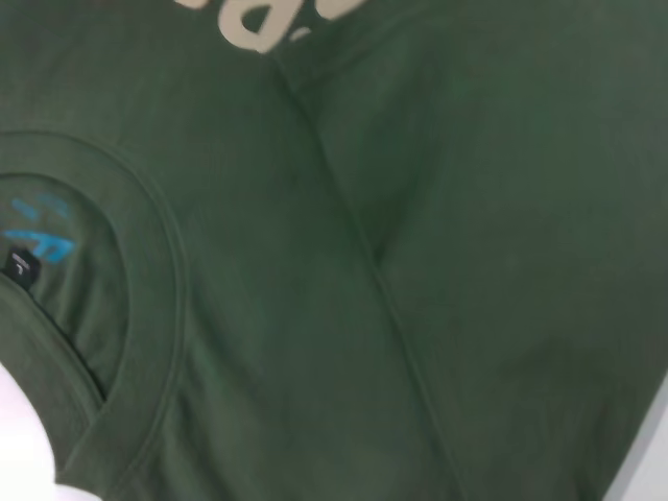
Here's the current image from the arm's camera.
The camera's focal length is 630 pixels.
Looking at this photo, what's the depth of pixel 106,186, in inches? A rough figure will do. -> It's about 11 inches away.
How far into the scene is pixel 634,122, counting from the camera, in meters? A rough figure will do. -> I'd say 0.23 meters.
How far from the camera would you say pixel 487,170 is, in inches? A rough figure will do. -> Estimated at 9 inches.
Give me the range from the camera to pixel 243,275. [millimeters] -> Roughly 250 millimeters from the viewpoint.
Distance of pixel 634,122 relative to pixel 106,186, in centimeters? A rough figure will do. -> ~21 centimeters
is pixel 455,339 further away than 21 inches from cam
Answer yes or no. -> no
